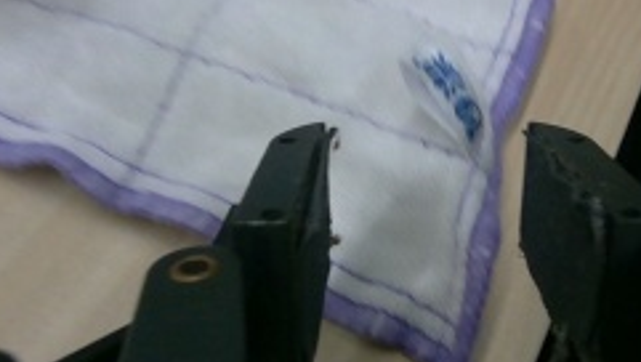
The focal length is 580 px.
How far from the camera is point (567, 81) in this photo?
155 mm

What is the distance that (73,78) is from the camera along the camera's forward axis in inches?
6.08

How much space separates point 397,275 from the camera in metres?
0.132

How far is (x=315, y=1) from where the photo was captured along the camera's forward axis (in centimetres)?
16.6

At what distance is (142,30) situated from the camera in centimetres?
16.1

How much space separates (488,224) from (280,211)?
0.252ft

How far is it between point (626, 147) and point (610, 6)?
0.111 m

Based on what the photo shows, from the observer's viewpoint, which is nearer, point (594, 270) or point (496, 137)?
point (594, 270)

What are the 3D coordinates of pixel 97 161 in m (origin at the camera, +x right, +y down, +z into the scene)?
(-0.053, -0.005, 0.144)

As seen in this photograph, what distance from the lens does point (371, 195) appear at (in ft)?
0.459

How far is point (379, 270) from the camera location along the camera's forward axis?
132 millimetres

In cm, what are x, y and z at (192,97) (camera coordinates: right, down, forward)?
(-3.3, -2.2, 15.2)

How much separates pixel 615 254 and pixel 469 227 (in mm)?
68

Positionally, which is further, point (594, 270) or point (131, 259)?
point (131, 259)

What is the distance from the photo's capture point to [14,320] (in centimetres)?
12.9

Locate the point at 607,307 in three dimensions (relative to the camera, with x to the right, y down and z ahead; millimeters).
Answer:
(36, 16, 70)

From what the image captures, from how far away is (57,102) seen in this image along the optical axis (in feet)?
0.496

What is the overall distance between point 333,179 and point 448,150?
0.100 ft

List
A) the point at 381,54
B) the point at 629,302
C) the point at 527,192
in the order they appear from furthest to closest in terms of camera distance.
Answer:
the point at 381,54, the point at 527,192, the point at 629,302

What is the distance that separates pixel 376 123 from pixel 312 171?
66 mm

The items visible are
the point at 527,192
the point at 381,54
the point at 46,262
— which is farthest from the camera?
the point at 381,54

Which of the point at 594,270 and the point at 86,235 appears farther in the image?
the point at 86,235
